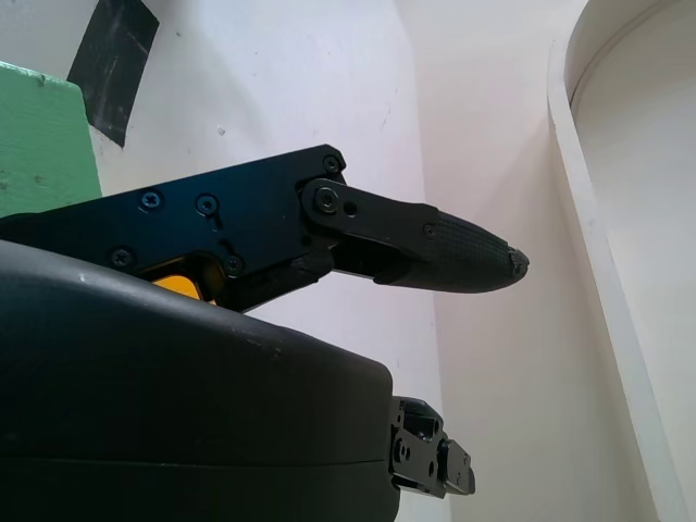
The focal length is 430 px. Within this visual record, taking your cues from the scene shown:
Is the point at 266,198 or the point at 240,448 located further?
the point at 266,198

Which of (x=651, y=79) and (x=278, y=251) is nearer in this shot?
(x=278, y=251)

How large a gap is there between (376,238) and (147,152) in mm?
157

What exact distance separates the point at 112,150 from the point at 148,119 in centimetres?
3.1

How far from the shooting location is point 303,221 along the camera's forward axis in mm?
92

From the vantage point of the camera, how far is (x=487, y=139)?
1034mm

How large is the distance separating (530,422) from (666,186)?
52.6 centimetres

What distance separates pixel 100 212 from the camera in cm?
7.3

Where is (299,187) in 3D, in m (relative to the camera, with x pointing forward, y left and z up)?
(0.094, 0.013, 0.016)

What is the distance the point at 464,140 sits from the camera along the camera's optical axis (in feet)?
3.451

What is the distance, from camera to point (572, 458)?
70.2 centimetres

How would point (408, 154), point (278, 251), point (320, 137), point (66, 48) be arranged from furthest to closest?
point (408, 154), point (320, 137), point (66, 48), point (278, 251)

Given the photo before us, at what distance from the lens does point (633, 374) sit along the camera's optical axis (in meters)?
0.587

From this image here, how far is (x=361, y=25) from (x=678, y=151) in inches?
26.67

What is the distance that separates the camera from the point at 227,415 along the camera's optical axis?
6.3 centimetres

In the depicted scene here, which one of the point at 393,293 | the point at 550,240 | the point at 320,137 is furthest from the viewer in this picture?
the point at 550,240

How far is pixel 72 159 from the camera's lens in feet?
0.389

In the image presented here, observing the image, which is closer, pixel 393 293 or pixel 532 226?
pixel 393 293

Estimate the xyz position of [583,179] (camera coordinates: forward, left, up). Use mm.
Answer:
(734, -391, 141)

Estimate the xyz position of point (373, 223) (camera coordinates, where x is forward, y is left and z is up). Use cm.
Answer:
(9.6, -0.4, 0.9)

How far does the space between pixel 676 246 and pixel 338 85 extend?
70.3 centimetres

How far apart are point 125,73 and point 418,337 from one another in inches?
18.50

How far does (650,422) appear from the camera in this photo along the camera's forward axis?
21.71 inches
